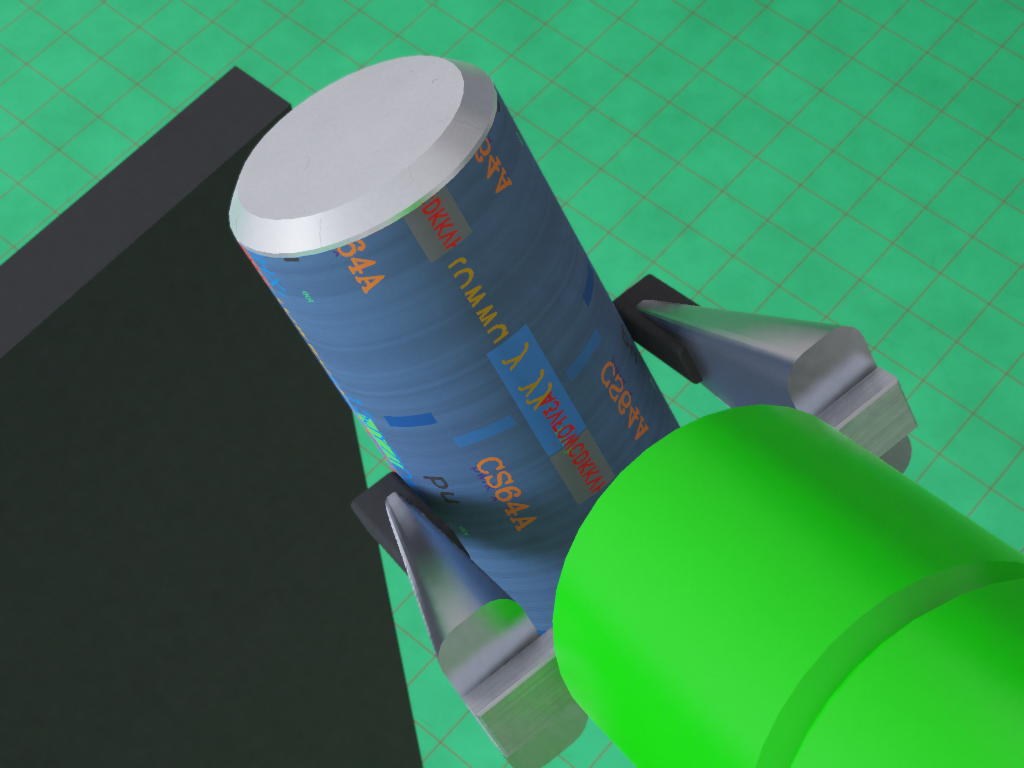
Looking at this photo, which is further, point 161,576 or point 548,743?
point 161,576

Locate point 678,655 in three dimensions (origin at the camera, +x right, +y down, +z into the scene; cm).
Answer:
(2.3, 3.8, 26.6)

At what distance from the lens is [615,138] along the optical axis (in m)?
1.578

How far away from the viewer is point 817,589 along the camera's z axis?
10.03 inches

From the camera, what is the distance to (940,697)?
23.2cm

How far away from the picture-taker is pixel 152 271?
473 mm

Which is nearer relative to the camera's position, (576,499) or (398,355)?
(398,355)

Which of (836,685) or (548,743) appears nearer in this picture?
(836,685)

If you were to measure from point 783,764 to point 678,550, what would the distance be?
0.125 feet

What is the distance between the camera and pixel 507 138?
327 mm

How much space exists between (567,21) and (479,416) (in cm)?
134.7

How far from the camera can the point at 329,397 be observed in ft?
1.952

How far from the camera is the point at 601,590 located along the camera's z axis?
284 mm

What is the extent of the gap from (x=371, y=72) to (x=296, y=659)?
0.392m

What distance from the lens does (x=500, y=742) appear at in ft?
1.007

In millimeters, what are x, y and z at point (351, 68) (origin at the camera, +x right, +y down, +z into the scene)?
(-138, -271, 1624)
